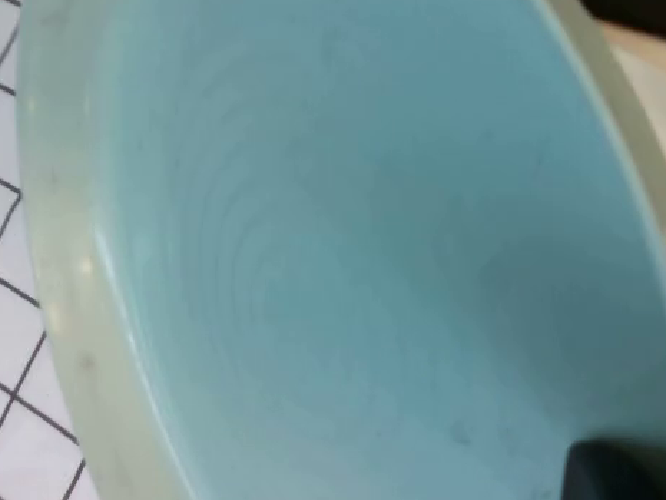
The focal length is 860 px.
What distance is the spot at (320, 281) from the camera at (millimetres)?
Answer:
It's roughly 197 mm from the lens.
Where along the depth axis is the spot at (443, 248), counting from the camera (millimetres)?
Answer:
It's roughly 163 mm from the lens.
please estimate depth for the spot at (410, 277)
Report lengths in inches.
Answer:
6.8 in, roughly.
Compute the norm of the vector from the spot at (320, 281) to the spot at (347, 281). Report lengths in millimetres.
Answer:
Roughly 10 mm.
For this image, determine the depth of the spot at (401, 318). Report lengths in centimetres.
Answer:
17.8 cm from the camera.
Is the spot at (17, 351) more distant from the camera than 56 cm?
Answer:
no
